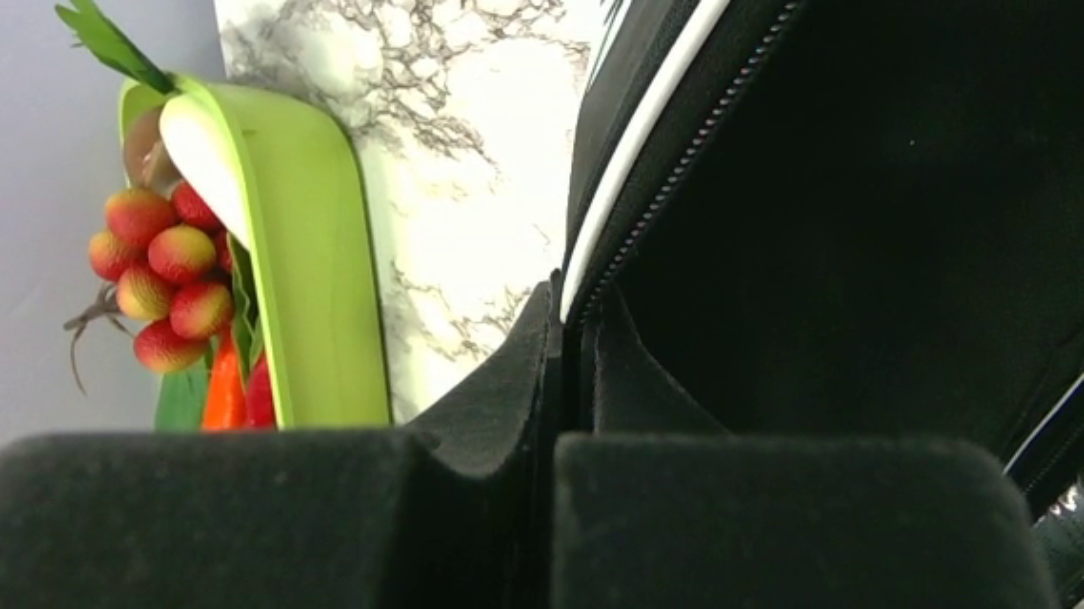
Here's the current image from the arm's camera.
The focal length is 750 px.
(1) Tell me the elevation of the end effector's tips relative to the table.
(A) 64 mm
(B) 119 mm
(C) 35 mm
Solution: B
